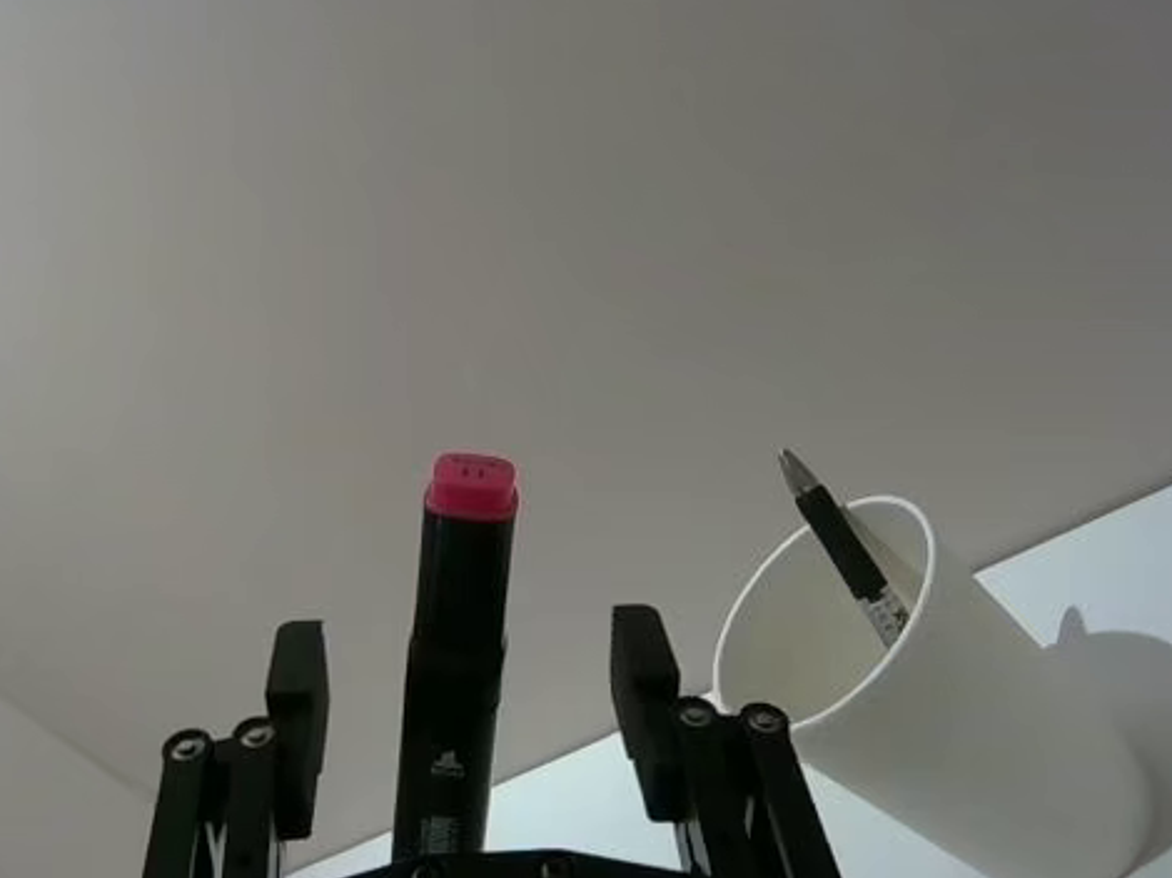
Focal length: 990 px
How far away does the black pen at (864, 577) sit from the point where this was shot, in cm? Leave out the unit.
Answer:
32.3
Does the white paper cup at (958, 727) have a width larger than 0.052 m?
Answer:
Yes
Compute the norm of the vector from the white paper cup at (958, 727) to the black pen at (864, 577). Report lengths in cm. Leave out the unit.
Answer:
6.0
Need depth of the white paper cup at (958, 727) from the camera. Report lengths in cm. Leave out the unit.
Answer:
27.1
